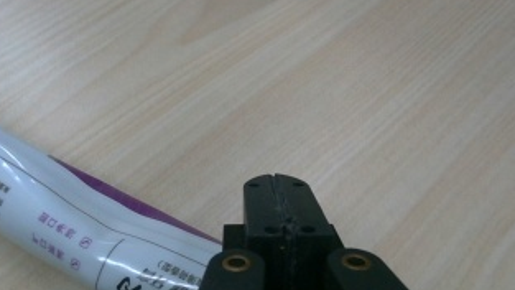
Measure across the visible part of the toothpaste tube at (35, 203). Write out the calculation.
Physical size ≈ 3.3 cm
Endpoints: (15, 242), (58, 161)
Apparent size = sqrt((58 - 15)^2 + (242 - 161)^2) = 92 px
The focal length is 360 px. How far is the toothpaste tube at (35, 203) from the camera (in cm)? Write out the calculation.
Depth = focal length * physical size / apparent size = 360 * 3.3 / 92 = 12.9 cm
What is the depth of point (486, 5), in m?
0.182
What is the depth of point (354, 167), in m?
0.141
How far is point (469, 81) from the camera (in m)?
0.158
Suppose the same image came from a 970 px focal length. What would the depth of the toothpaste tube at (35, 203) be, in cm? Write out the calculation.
Depth = focal length * physical size / apparent size = 970 * 3.3 / 92 = 34.8 cm
